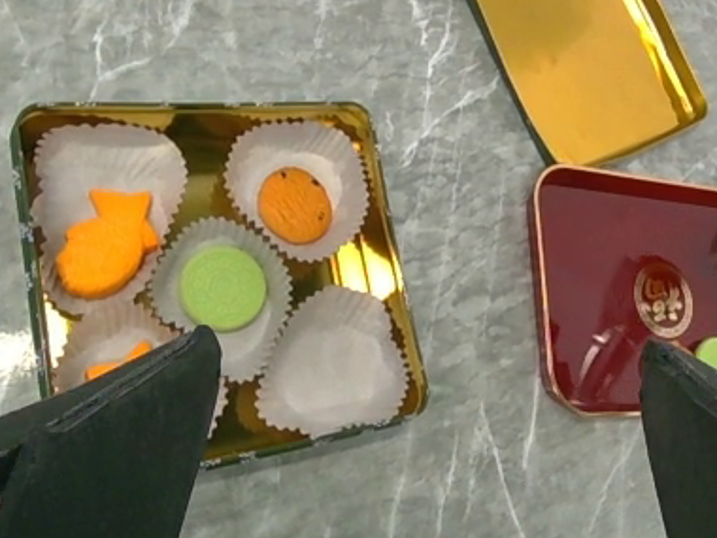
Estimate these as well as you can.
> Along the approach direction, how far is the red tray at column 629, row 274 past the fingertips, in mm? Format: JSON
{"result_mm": 248}
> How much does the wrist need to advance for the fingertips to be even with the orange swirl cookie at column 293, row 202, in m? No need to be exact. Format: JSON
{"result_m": 0.20}
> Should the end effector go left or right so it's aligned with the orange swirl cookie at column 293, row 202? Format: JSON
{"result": "left"}
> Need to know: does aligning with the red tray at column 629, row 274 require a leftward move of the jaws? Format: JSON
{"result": false}
